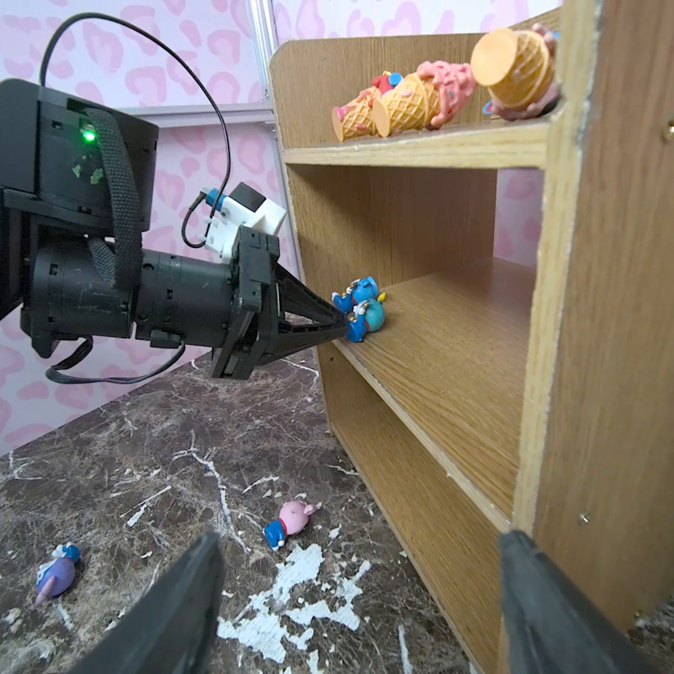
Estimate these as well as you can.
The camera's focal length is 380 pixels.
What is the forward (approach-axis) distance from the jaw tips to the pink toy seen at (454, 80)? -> Around 227 mm forward.
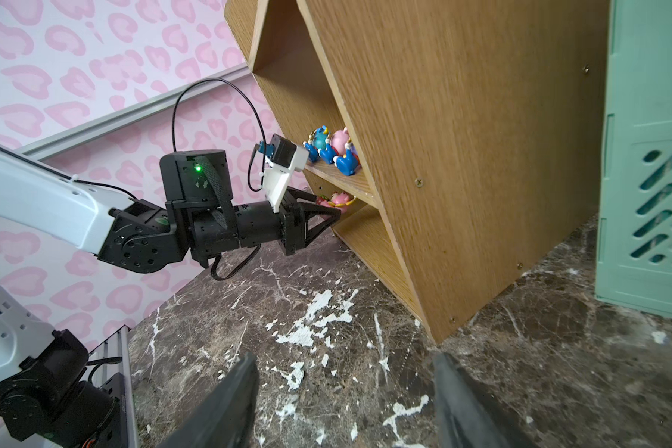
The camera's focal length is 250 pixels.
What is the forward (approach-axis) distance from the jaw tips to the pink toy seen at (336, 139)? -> Around 263 mm forward.
